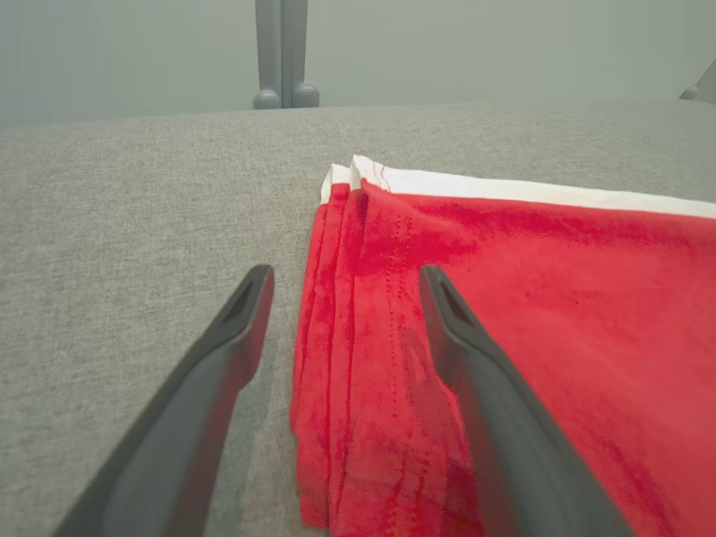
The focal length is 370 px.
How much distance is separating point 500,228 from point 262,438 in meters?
0.121

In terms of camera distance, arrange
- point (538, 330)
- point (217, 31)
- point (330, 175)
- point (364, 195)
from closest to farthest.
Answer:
point (538, 330) → point (364, 195) → point (330, 175) → point (217, 31)

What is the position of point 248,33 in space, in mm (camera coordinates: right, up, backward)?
(-141, 306, -448)

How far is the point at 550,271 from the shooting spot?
0.147 metres

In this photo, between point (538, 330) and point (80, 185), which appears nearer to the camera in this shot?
point (538, 330)

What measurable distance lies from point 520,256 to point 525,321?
1.25 inches

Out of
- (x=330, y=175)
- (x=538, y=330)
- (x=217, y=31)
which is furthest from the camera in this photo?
(x=217, y=31)

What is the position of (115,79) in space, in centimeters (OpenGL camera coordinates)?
(-30.8, 24.2, -42.9)

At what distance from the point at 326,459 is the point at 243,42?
0.518 meters

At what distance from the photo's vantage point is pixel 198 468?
6.2 cm

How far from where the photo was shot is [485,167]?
220 mm

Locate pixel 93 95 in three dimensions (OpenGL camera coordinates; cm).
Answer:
(-34.0, 22.4, -43.2)

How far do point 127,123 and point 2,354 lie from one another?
168 millimetres

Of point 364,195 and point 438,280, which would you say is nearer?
point 438,280

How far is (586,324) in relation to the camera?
0.136m

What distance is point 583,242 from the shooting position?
15.8 cm

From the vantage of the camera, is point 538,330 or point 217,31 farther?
point 217,31

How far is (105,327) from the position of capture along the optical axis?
0.118 m

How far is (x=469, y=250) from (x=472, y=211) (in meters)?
0.018

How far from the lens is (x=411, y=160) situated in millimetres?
214

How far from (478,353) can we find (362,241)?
0.075 meters

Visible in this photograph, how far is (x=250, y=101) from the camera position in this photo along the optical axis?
517 mm

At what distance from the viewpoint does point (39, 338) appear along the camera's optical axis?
111 mm
